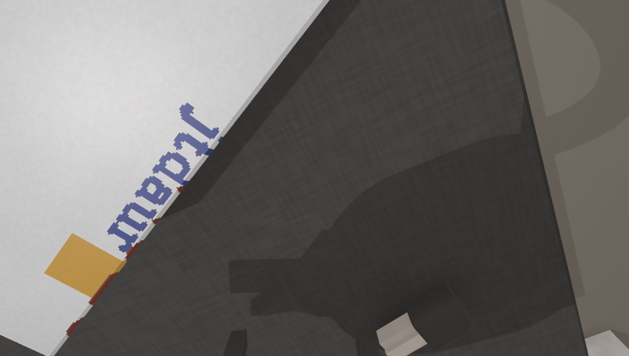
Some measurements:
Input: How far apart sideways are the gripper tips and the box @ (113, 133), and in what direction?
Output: left 0.031m
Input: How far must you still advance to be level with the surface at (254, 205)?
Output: 0.013m
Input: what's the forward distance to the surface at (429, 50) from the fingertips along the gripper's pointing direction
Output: 0.015m
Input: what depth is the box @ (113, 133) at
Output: 0.068m
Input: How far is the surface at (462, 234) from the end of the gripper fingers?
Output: 0.068m
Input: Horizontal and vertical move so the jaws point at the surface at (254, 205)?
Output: left 0.015m; up 0.046m
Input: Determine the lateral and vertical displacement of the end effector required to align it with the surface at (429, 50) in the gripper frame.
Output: right 0.039m; up 0.095m
